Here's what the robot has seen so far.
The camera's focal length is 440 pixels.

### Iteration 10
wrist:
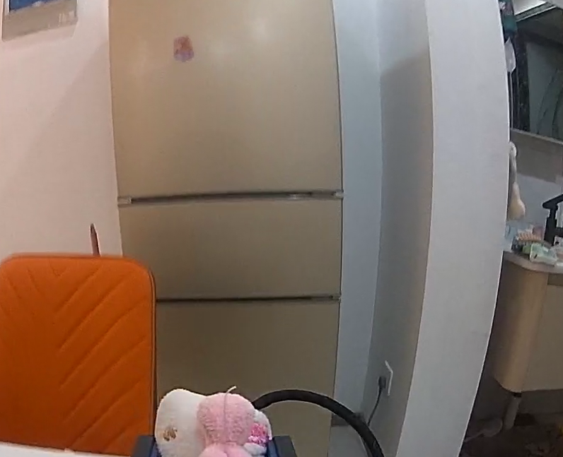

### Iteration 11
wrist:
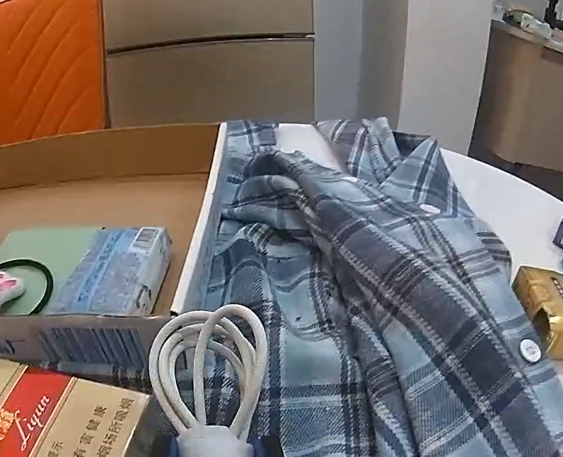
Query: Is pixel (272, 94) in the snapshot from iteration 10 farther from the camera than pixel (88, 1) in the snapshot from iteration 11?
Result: Yes.
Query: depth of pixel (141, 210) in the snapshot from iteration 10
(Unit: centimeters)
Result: 96.9
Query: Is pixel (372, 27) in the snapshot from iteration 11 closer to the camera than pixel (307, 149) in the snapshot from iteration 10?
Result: No.
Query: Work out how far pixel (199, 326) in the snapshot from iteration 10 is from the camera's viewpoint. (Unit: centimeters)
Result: 101.5
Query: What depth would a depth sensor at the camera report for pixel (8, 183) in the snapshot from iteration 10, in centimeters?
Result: 141.6
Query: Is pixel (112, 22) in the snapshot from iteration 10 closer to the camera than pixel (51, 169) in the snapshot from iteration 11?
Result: No.
